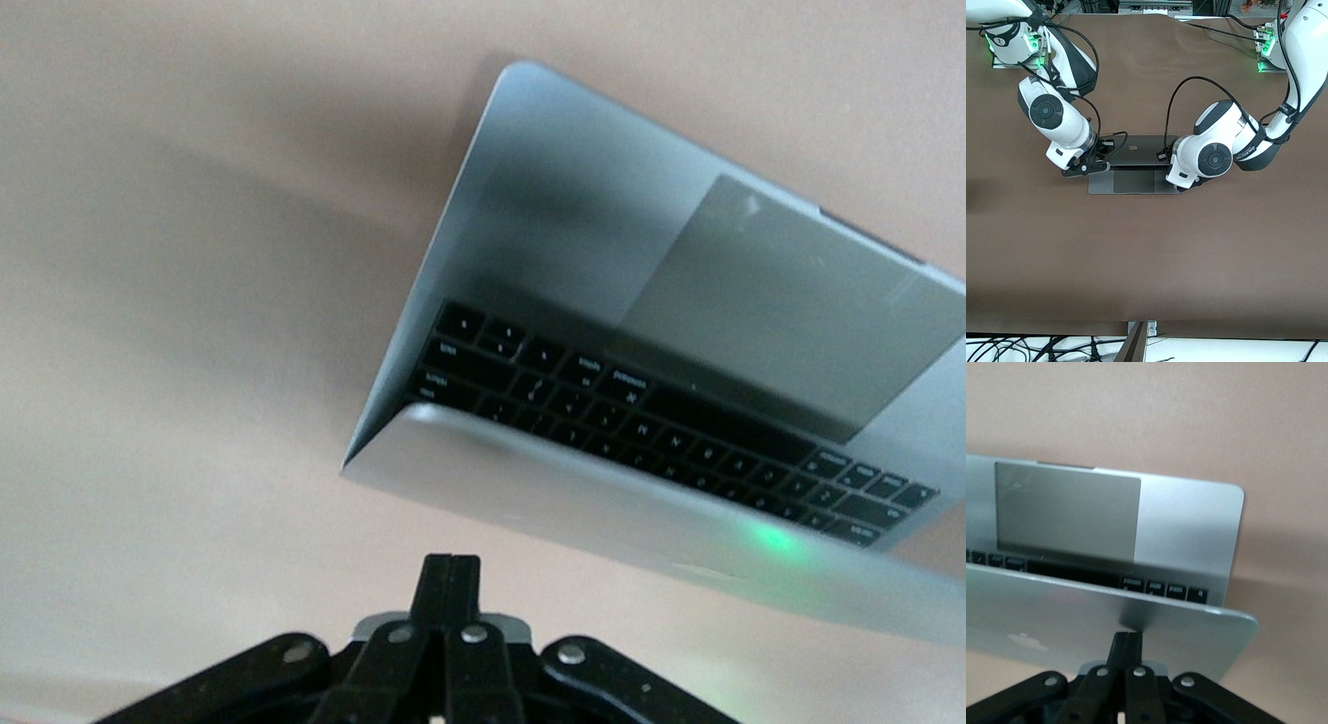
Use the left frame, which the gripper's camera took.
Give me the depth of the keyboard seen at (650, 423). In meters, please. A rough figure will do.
about 0.28 metres
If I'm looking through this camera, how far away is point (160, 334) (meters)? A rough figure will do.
about 0.26 metres
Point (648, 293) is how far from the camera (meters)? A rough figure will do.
about 0.24 metres
